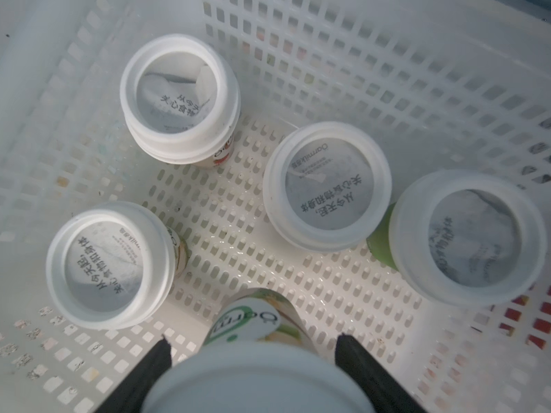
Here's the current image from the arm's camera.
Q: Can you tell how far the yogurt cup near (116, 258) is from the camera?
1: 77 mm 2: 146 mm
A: 2
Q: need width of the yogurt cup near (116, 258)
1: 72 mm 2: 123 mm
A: 1
